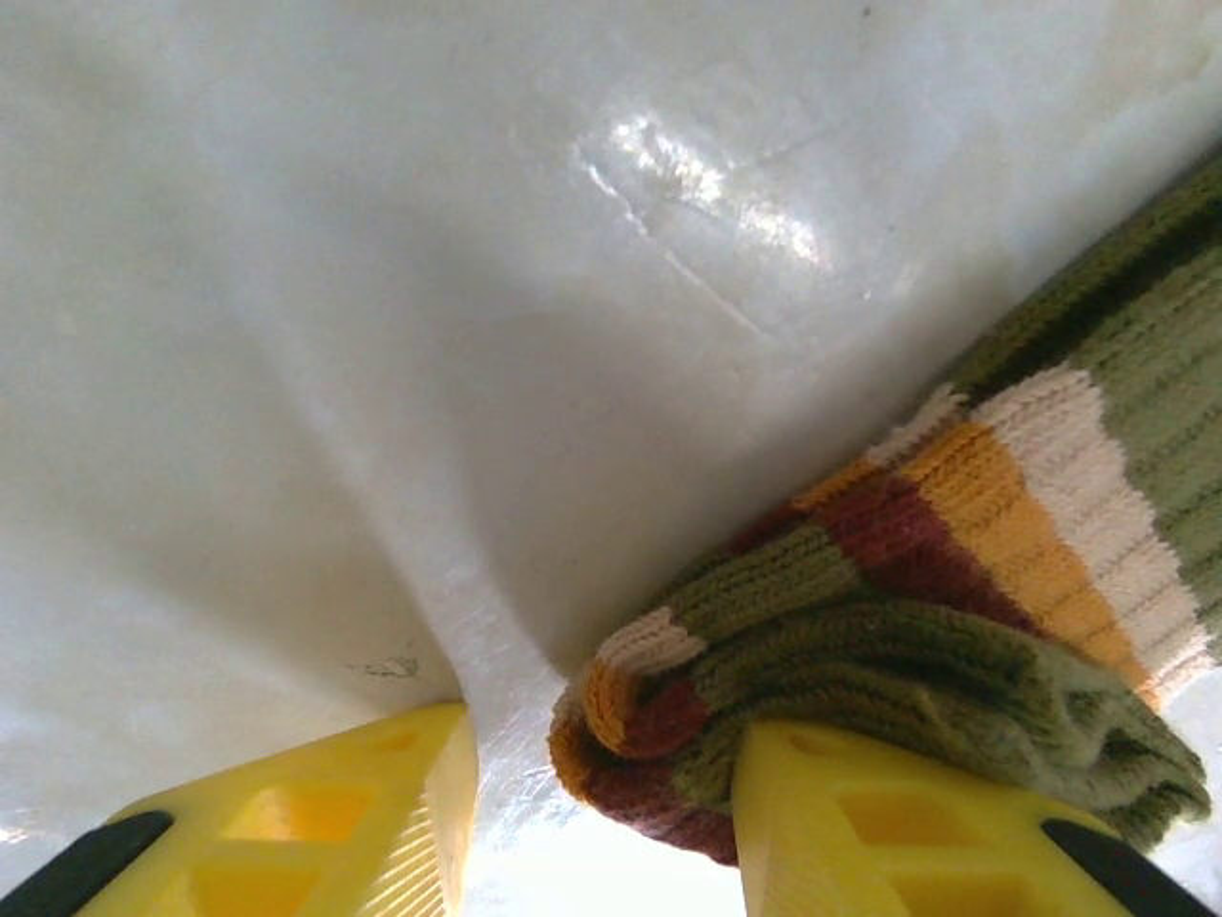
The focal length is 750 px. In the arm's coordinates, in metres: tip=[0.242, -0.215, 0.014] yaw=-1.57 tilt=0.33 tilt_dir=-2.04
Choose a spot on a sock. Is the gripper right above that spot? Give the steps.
Sock: pixel (917, 574)
Where the gripper would land: (604, 739)
Offset right in the image ≈ 0.031 m
Offset up in the image ≈ 0.027 m
Image right, in the arm's axes = (cos(yaw), sin(yaw)) = (cos(-1.57), sin(-1.57)) = (0.001, -1.000)
Image up, in the arm's axes = (-sin(yaw), cos(yaw)) = (1.000, 0.001)
Move = offset right * image right + offset up * image up = 0.031 * (0.001, -1.000) + 0.027 * (1.000, 0.001) = (0.027, -0.031) m
New position = tip + move = (0.242, -0.215) + (0.027, -0.031) = (0.269, -0.246) m
Length of the move = sqrt(0.027^2 + (-0.031)^2) = 0.041 m
Lined up (within 0.02 m)? 0.041 >= 0.02, so no
